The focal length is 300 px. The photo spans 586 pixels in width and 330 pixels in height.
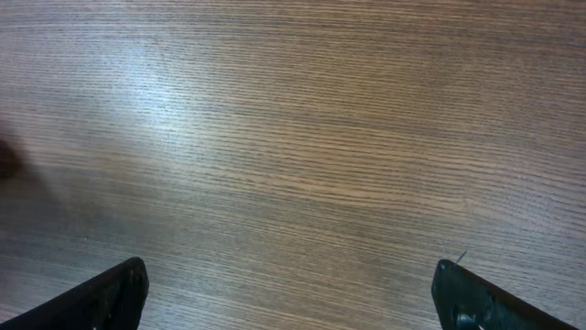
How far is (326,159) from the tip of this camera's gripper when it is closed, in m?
0.113

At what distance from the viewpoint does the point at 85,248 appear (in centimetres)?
23.3

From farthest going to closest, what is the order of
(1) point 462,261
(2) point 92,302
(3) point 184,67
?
1. (3) point 184,67
2. (1) point 462,261
3. (2) point 92,302

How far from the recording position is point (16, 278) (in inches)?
9.67

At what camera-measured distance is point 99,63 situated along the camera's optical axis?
22.2 centimetres

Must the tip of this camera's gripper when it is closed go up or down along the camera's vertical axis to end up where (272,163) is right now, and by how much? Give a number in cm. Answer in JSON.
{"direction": "up", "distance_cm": 3.5}

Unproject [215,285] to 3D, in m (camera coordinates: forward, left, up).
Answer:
(0.217, 0.054, -0.089)

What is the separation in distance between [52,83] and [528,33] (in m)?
0.332

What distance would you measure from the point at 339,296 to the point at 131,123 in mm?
195

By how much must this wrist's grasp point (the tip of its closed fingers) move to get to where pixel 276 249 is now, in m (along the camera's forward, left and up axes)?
(0.113, 0.010, -0.025)

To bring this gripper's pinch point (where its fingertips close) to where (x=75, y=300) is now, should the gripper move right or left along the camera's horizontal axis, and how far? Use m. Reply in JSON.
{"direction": "left", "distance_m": 0.047}

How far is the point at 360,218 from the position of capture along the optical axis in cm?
19.7

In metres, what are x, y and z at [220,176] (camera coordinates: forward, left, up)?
(0.211, 0.050, -0.009)

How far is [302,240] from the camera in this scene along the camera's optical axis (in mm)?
204

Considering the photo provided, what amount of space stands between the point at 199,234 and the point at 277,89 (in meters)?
0.118

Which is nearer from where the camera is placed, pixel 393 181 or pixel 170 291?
pixel 393 181

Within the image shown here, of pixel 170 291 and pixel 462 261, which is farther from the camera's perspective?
pixel 170 291

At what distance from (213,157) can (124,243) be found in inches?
3.94

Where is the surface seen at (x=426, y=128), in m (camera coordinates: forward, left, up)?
(0.187, -0.086, 0.022)

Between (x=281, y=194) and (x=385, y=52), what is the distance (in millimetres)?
115

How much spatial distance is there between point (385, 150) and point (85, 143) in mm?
222

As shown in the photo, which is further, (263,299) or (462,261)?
(263,299)

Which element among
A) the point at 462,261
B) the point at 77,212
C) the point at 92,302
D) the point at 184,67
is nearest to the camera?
the point at 92,302

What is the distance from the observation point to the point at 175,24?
0.210 meters

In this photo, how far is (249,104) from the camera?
205 millimetres

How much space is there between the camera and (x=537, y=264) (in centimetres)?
18.0

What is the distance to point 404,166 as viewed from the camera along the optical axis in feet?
0.624
